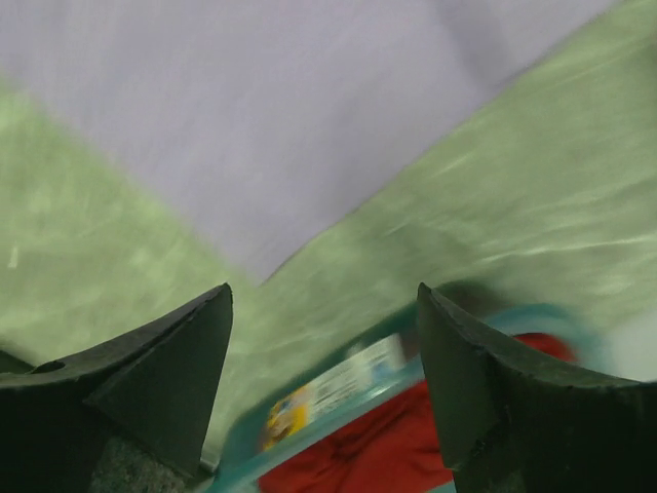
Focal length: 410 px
1. Is the lavender cloth near (263, 115) positioned on the right or on the left of the fabric near (386, 452), as seen in the image?
left
2. If the lavender cloth near (263, 115) is your reference, is the fabric near (386, 452) up or down in this image?
down
3. Is it true that advancing the gripper 3 in would make its fingertips undershoot the lavender cloth near (263, 115)? (yes/no)
yes
